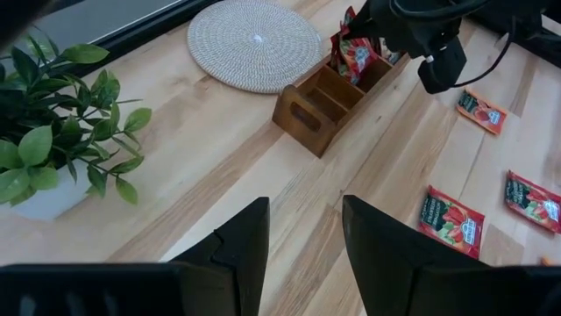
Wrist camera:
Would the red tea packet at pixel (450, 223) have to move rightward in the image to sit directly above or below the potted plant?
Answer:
no
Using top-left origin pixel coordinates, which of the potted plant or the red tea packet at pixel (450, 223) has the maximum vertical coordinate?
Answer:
the red tea packet
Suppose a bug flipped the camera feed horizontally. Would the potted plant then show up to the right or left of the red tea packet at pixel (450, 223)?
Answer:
right
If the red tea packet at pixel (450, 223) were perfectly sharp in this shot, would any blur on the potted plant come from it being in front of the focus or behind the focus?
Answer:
in front of the focus
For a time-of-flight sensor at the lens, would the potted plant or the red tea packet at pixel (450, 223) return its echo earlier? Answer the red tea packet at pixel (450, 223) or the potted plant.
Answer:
the potted plant
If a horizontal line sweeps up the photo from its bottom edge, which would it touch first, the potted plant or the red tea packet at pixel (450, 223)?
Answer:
the red tea packet
